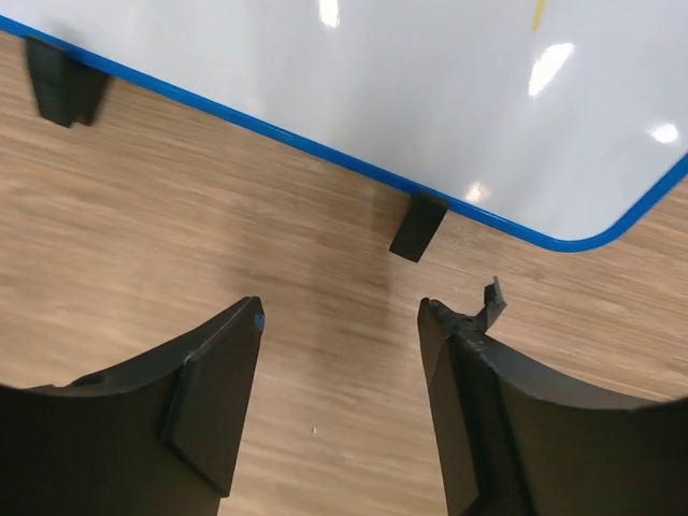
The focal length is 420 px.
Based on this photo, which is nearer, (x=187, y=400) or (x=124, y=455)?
(x=124, y=455)

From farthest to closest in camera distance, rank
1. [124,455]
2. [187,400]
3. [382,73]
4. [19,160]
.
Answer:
[19,160] → [382,73] → [187,400] → [124,455]

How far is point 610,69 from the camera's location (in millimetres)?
135

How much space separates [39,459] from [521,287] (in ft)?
0.605

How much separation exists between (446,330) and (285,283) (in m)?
0.089

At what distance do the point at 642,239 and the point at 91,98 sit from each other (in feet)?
0.812

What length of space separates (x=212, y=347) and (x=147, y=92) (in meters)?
0.133

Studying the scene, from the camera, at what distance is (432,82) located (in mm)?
143

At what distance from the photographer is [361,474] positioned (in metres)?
0.197

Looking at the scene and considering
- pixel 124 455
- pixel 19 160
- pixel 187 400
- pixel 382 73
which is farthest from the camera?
pixel 19 160

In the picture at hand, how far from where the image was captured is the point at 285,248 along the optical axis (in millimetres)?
187

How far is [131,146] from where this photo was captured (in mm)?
182

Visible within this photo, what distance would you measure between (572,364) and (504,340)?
3.5cm

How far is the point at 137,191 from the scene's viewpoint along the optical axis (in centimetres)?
18.4

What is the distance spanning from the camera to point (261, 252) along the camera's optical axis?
18.7 cm

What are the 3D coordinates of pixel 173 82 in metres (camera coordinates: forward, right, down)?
(0.155, -0.064, -0.065)

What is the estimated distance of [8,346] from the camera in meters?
0.189

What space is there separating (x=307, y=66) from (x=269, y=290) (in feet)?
0.310

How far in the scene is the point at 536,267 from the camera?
190 mm

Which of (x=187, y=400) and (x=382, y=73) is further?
(x=382, y=73)

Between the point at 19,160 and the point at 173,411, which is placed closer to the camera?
the point at 173,411

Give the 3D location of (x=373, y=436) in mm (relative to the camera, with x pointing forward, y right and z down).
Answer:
(196, 13, 84)

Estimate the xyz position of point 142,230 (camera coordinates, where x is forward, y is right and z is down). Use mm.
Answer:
(185, -90, -12)
